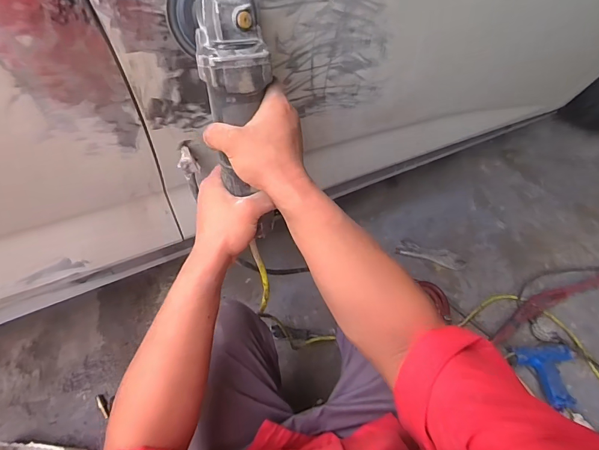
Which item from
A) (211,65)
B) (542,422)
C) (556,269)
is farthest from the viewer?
(556,269)

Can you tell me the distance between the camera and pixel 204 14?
0.34 meters

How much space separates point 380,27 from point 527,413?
1.627 feet

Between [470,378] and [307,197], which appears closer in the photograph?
[470,378]

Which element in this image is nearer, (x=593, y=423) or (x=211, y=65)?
(x=211, y=65)

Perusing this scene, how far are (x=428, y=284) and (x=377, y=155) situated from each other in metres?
0.45

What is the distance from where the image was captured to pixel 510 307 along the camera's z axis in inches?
41.29

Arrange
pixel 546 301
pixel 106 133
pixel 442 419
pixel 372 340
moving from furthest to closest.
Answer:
pixel 546 301 > pixel 106 133 > pixel 372 340 > pixel 442 419

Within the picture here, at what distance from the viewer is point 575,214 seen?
1.25 meters

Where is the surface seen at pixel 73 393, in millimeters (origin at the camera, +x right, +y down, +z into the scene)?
(-552, 413, 900)

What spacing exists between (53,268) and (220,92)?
49.3 centimetres

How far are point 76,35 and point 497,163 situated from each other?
1346mm

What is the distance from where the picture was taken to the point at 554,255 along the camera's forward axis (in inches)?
45.63

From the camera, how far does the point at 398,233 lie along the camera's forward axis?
45.13 inches

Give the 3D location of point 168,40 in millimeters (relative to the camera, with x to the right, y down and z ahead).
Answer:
(-147, -206, 411)

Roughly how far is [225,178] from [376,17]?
12.32 inches

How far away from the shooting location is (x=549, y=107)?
3.560 feet

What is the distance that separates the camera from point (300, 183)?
0.36 metres

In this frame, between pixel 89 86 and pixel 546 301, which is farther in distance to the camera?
pixel 546 301

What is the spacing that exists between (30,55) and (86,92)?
0.195 ft

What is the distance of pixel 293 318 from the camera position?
1019mm

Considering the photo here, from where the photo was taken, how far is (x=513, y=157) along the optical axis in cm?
134.2

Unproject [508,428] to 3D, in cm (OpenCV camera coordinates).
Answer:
(14.7, 14.3, 25.8)
